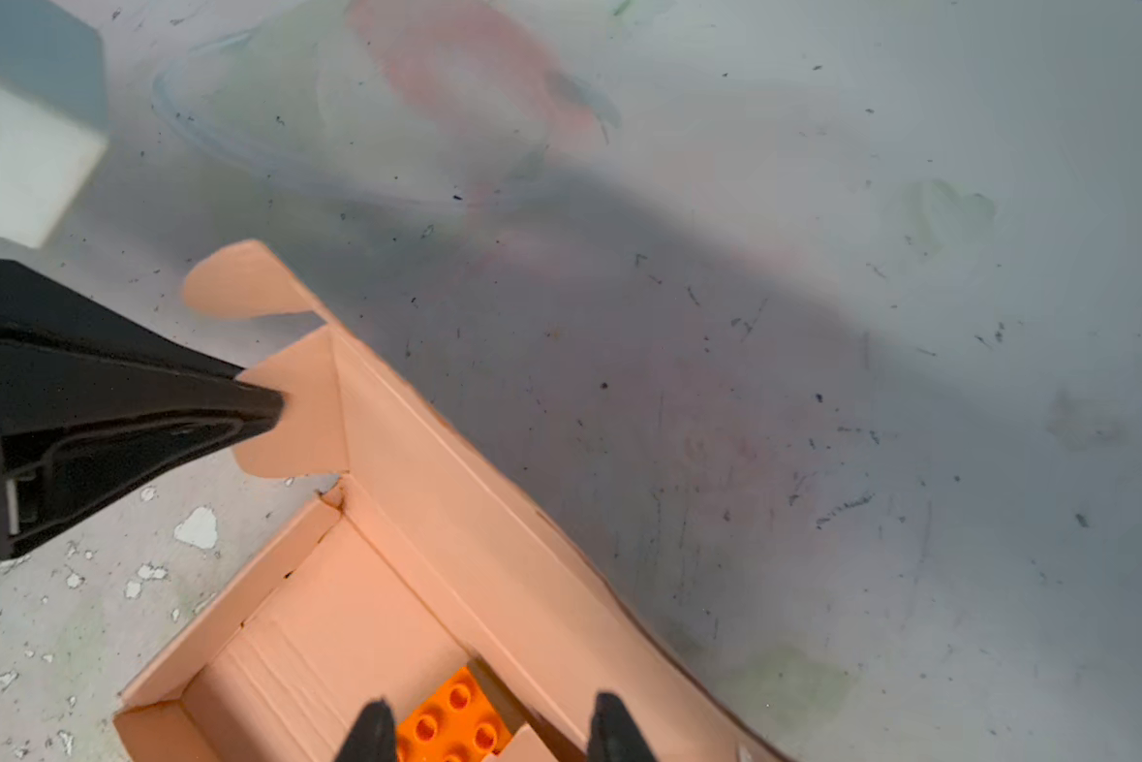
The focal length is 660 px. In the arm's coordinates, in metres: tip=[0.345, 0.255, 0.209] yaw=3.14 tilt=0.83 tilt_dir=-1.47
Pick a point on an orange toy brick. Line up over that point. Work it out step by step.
Orange toy brick: pixel (450, 731)
Where the gripper would land: (523, 668)
Gap right in the picture ≈ -0.030 m
Gap up in the picture ≈ -0.022 m
Picture right, in the arm's axes = (cos(yaw), sin(yaw)) = (cos(3.14), sin(3.14)) = (-1.000, 0.002)
Picture up, in the arm's axes = (-sin(yaw), cos(yaw)) = (-0.002, -1.000)
Move = gap right × picture right + gap up × picture up = -0.030 × (-1.000, 0.002) + (-0.022) × (-0.002, -1.000) = (0.030, 0.022) m
New position = tip + move = (0.345, 0.255) + (0.030, 0.022) = (0.375, 0.277) m
Distance to move = √(0.030² + 0.022²) = 0.037 m
Lined up already (within 0.02 m)? 0.037 ≥ 0.02, so no
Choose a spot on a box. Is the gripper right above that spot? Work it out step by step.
Box: pixel (360, 610)
Where the gripper would land: (523, 668)
Gap right in the picture ≈ -0.072 m
Gap up in the picture ≈ 0.019 m
Picture right, in the arm's axes = (cos(yaw), sin(yaw)) = (cos(3.14), sin(3.14)) = (-1.000, 0.002)
Picture up, in the arm's axes = (-sin(yaw), cos(yaw)) = (-0.002, -1.000)
Move = gap right × picture right + gap up × picture up = -0.072 × (-1.000, 0.002) + 0.019 × (-0.002, -1.000) = (0.072, -0.019) m
New position = tip + move = (0.345, 0.255) + (0.072, -0.019) = (0.417, 0.236) m
Distance to move = √(0.072² + (-0.019)²) = 0.074 m
Lined up (within 0.02 m)? 0.074 ≥ 0.02, so no
